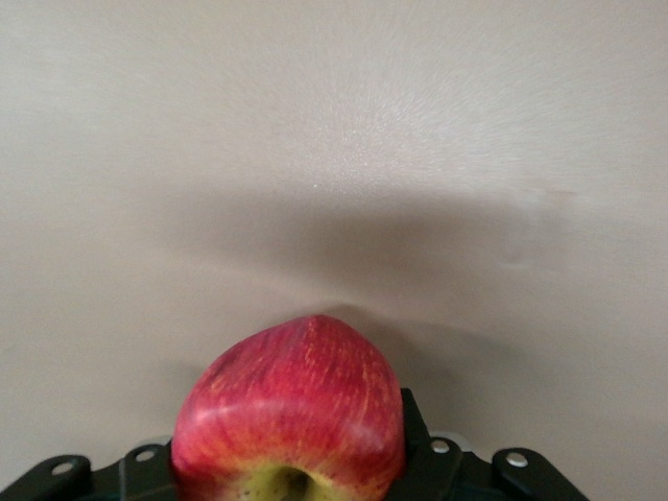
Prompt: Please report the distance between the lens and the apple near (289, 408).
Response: That's 9.2 centimeters.

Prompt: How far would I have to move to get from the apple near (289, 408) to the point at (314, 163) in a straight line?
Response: Around 9.3 centimeters, point to point.

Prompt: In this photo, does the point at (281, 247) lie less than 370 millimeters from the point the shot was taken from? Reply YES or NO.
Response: YES

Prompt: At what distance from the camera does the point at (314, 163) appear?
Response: Looks like 15.3 centimeters.

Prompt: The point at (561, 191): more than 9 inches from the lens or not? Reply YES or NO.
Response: NO

